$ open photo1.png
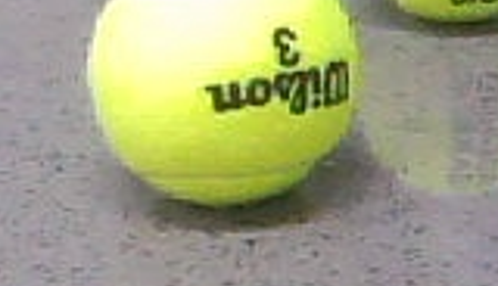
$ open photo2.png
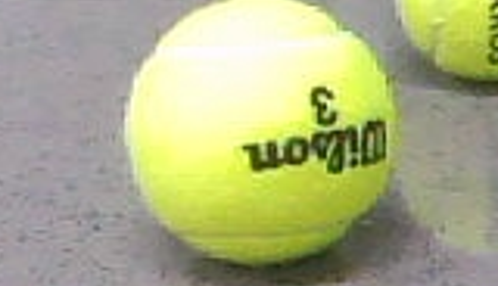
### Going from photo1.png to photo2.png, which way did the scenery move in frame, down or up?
Down

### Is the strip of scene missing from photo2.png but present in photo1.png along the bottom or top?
Bottom

